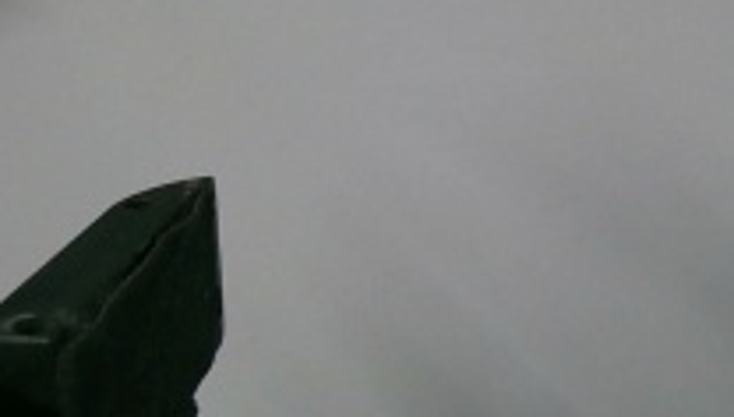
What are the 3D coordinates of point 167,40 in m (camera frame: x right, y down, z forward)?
(-0.066, -0.056, 0.260)

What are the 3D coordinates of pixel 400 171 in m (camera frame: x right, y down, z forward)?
(0.009, -0.010, 0.197)

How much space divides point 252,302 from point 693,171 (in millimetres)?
108

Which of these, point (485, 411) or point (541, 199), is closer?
point (485, 411)

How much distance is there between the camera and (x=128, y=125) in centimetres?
23.8

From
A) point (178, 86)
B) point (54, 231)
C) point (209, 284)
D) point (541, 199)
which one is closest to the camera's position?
point (209, 284)

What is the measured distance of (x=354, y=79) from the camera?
223 millimetres

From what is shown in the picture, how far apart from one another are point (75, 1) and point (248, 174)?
12.9 cm

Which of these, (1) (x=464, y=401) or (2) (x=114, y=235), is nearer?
(2) (x=114, y=235)

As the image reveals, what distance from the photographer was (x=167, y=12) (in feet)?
0.886

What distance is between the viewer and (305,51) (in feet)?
0.778

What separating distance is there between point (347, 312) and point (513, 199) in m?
0.047

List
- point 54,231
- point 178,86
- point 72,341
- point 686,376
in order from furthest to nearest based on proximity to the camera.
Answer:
point 178,86 > point 54,231 > point 686,376 > point 72,341

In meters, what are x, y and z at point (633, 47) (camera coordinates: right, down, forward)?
(0.072, -0.044, 0.200)

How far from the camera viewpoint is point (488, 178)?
0.187 m

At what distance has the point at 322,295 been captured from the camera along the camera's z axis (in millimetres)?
181

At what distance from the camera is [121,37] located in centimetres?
26.8

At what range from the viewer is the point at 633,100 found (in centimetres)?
18.9

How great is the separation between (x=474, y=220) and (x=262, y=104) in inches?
3.14

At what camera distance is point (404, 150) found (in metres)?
0.201

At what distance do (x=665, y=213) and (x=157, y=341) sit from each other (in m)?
0.124

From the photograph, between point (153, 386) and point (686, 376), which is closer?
point (153, 386)

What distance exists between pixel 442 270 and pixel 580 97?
61 mm
